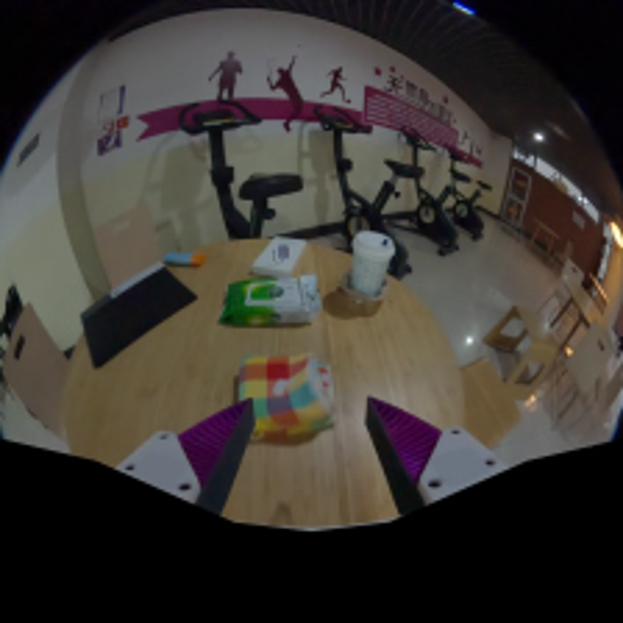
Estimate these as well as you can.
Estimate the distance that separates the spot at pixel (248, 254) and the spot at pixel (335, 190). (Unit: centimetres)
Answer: around 215.7 centimeters
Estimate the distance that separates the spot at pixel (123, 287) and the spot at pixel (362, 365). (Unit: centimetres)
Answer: around 65.9 centimeters
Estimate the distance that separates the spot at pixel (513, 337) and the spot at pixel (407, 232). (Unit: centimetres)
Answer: around 217.0 centimeters
